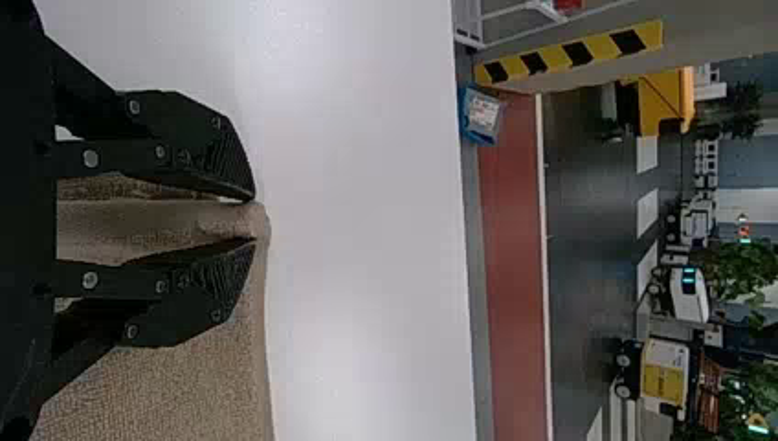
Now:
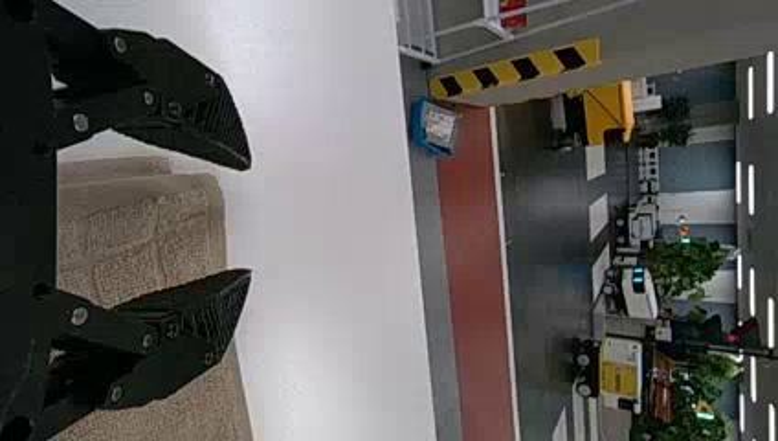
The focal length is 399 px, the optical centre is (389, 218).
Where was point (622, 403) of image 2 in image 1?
[665, 408]
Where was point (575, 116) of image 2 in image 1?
[627, 105]
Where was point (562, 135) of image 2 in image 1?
[612, 124]
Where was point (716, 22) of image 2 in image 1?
out of view
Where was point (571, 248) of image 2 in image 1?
[616, 245]
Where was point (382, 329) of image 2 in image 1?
[426, 327]
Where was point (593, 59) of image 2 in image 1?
[654, 43]
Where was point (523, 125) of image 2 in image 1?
[571, 114]
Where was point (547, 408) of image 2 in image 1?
[582, 408]
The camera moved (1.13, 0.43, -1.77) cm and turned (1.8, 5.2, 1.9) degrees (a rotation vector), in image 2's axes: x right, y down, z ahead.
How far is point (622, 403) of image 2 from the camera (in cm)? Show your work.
In image 1: (665, 408)
Lens distortion: small
Without the rotation = (665, 408) rotated by (-1.8, -5.2, -1.9) degrees = (624, 404)
Shift in x = 624 - 622 = 2 px, too small to triangulate
Estimated depth ≈ 449.4 cm
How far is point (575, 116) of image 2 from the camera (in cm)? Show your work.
In image 1: (627, 105)
Lens distortion: small
Without the rotation = (627, 105) rotated by (-1.8, -5.2, -1.9) degrees = (575, 117)
Shift in y = 117 - 116 = 1 px, too small to triangulate
Estimated depth ≈ 407.8 cm
